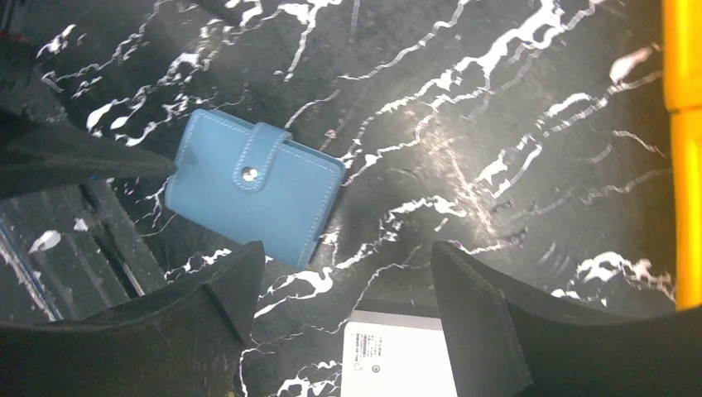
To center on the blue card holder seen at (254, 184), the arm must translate left.
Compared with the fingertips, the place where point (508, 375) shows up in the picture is lower.
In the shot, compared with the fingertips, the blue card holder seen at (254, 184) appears higher.
